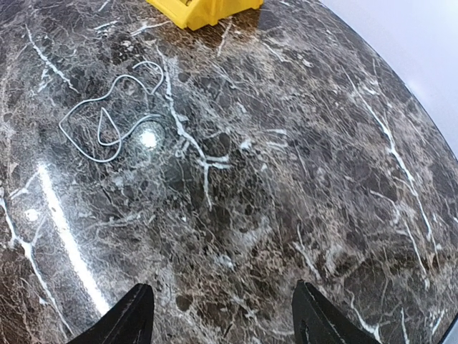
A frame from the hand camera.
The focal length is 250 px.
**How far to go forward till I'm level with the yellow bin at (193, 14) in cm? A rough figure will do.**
27 cm

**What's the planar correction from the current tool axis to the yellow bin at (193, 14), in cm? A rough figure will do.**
4 cm left / 15 cm up

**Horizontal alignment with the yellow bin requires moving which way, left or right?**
left

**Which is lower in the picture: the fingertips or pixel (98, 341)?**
pixel (98, 341)

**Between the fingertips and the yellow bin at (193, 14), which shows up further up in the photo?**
the yellow bin at (193, 14)

